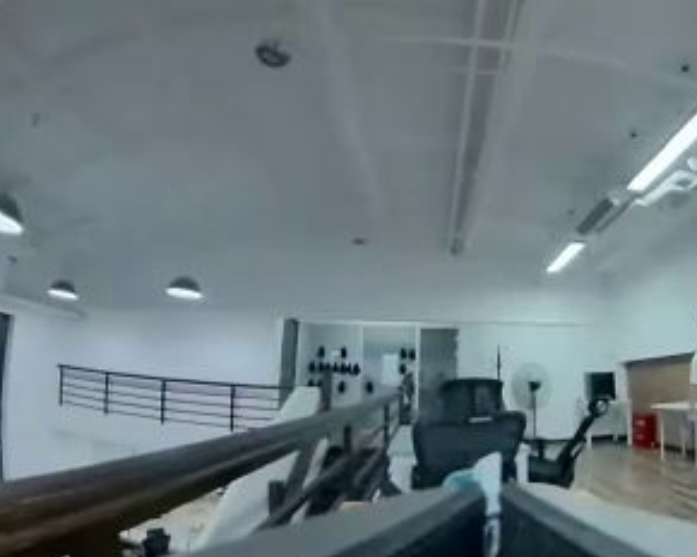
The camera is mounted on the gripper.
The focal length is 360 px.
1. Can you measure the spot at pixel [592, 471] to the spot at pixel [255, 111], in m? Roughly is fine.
5.19 metres
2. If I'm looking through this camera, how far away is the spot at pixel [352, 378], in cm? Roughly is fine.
620 centimetres
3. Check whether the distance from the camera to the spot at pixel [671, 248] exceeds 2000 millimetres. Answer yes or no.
yes
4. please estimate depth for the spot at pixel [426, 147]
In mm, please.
3539 millimetres
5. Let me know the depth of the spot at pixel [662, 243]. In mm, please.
3644 millimetres
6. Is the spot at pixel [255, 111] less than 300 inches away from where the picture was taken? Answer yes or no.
yes
